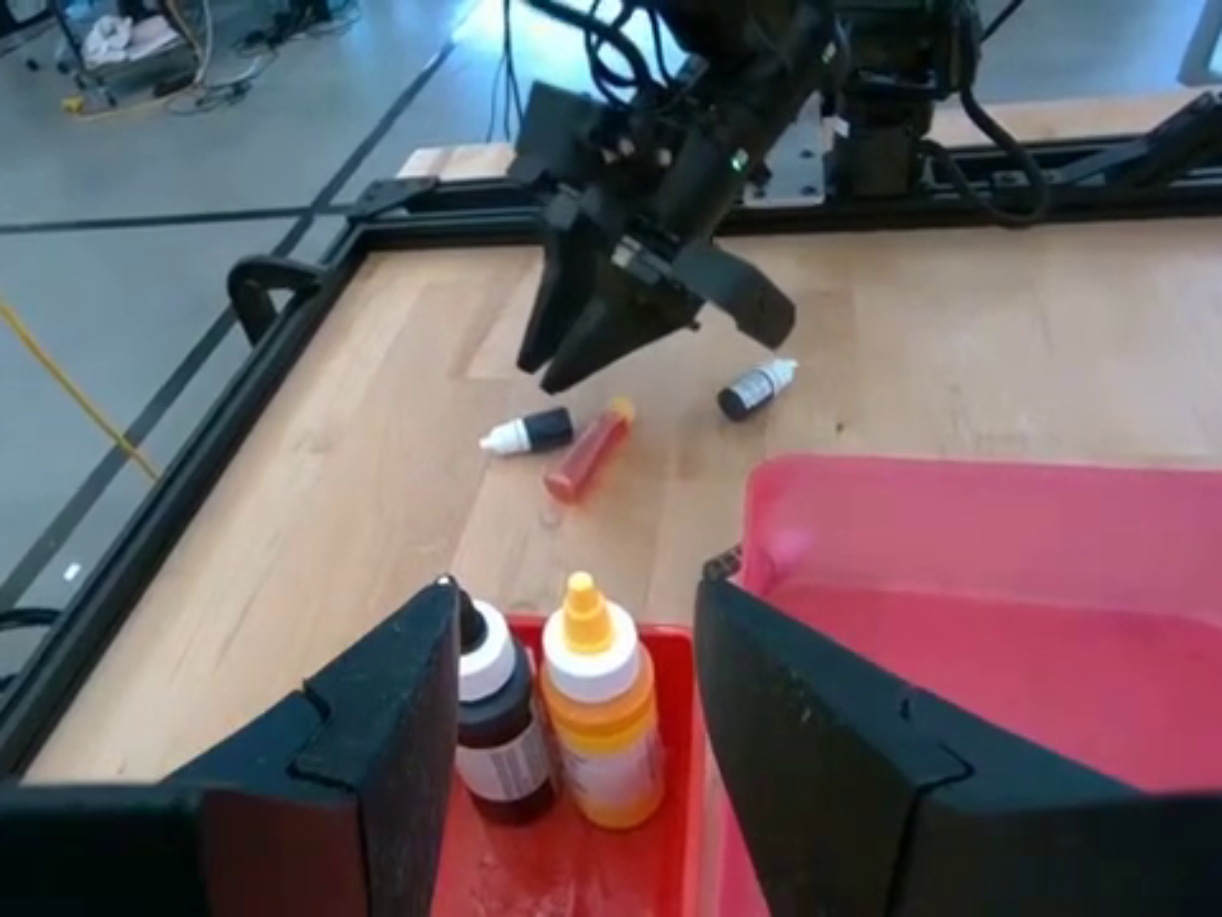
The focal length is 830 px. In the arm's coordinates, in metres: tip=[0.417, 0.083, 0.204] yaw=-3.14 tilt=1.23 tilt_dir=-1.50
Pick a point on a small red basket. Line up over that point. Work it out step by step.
Small red basket: at (553, 867)
Spot straight below the gripper: below the image
Offset right in the image ≈ -0.028 m
Offset up in the image ≈ 0.055 m
Image right, in the arm's axes = (cos(yaw), sin(yaw)) = (cos(-3.14), sin(-3.14)) = (-1.000, -0.002)
Image up, in the arm's axes = (-sin(yaw), cos(yaw)) = (0.002, -1.000)
Move = offset right × image right + offset up × image up = -0.028 × (-1.000, -0.002) + 0.055 × (0.002, -1.000) = (0.028, -0.055) m
Goal = tip + move = (0.417, 0.083) + (0.028, -0.055) = (0.445, 0.028) m
Length of the move = √(0.028² + (-0.055)²) = 0.062 m
Lined up to begin with (within 0.02 m)? 0.062 ≥ 0.02, so no
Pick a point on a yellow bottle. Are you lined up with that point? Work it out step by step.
Yellow bottle: at (599, 663)
Spot straight below the gripper: below the image
Offset right in the image ≈ -0.001 m
Offset up in the image ≈ 0.067 m
Image right, in the arm's axes = (cos(yaw), sin(yaw)) = (cos(-3.14), sin(-3.14)) = (-1.000, -0.002)
Image up, in the arm's axes = (-sin(yaw), cos(yaw)) = (0.002, -1.000)
Move = offset right × image right + offset up × image up = -0.001 × (-1.000, -0.002) + 0.067 × (0.002, -1.000) = (0.001, -0.067) m
Goal = tip + move = (0.417, 0.083) + (0.001, -0.067) = (0.418, 0.016) m
Length of the move = √(0.001² + (-0.067)²) = 0.067 m
Lined up (within 0.02 m)? 0.067 ≥ 0.02, so no
